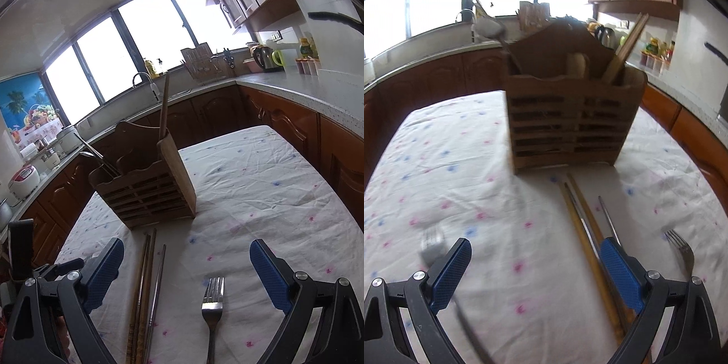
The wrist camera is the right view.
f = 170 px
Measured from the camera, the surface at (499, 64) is 92 centimeters away.
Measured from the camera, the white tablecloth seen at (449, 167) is 21 centimeters away.
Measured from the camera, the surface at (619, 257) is 8 centimeters away.
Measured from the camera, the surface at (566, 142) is 20 centimeters away.
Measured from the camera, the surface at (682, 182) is 22 centimeters away.
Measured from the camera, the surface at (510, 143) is 18 centimeters away.
